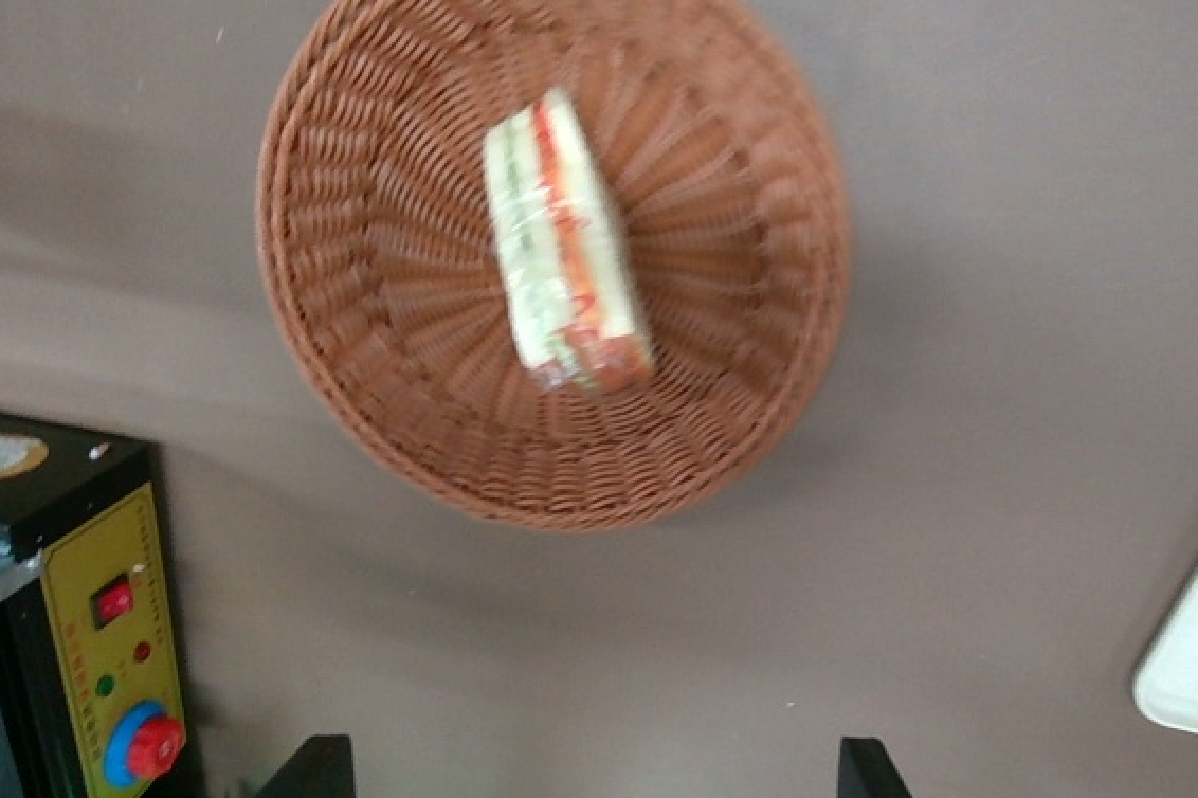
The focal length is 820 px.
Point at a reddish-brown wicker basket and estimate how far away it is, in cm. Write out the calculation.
Position in the image: (708, 134)
Opposite edges: (261, 248), (847, 248)
Apparent size = 847 − 261 = 586 px
Actual size ≈ 29.2 cm
Distance from the camera = focal length × actual size ÷ apparent size = 820 × 29.2 ÷ 586 = 40.9 cm
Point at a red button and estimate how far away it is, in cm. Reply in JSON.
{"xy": [157, 744], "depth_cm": 55.5}
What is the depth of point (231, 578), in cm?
58.1
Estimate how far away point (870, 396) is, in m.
0.473
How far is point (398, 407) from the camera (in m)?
0.469
